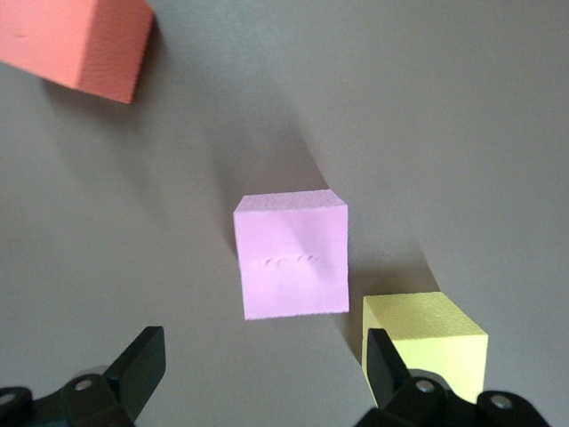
distance from camera to the spot at pixel <148, 124>, in centimeters? 22.8 cm
what's the real distance the spot at pixel <349, 304> to the spot at pixel <469, 216>
I need it in centimeters. 10.9 cm
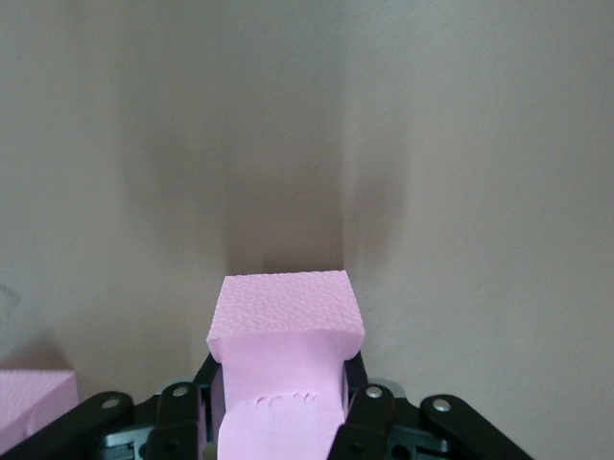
distance from camera to the spot at pixel <149, 19>, in centimeters? 17.9 cm
what's the real distance the spot at pixel <471, 440> to the spot at pixel <149, 19>
I need it in centimeters. 21.5 cm
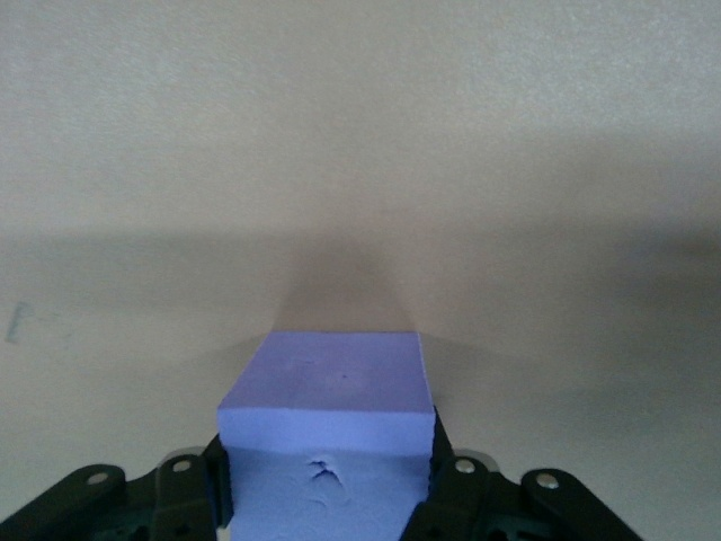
distance from camera to the spot at pixel <534, 32>, in centimeters? 14.4 cm
what's the real distance the spot at pixel <702, 24> to the spot at pixel <179, 19>
I need it in centimeters. 17.2 cm
